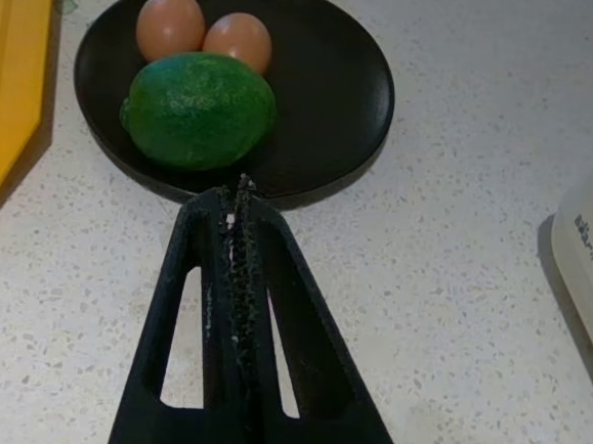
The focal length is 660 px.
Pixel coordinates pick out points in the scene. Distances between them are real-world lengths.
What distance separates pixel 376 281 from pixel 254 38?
0.529 feet

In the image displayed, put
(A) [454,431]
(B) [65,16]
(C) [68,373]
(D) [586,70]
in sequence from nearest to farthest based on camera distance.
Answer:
1. (C) [68,373]
2. (A) [454,431]
3. (B) [65,16]
4. (D) [586,70]

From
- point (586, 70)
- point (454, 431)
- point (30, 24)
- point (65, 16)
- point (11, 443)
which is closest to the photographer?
point (11, 443)

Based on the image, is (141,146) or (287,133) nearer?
(141,146)

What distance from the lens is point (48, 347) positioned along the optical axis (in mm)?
312

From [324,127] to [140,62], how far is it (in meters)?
0.124

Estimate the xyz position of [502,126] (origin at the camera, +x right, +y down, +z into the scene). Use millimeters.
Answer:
(132, -62, 467)

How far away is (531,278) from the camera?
40.2 centimetres

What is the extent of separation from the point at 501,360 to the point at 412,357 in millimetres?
48

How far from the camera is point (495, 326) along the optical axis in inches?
14.90

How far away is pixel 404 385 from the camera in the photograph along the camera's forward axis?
13.63 inches

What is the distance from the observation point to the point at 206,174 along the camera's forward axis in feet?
1.239

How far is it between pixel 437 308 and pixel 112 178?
198 mm

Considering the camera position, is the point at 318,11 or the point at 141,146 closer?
the point at 141,146

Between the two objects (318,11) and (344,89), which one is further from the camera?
(318,11)

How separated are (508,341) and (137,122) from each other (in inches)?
9.09

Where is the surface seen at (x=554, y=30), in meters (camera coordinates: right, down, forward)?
(0.187, -0.142, 0.535)

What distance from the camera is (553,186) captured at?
44.5cm

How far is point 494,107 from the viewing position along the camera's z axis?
0.475 m

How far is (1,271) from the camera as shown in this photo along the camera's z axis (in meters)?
0.329

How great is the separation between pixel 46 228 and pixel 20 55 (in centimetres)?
11.4

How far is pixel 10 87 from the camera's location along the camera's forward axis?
366 millimetres

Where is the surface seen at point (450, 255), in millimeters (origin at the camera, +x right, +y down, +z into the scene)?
(86, 20, 399)
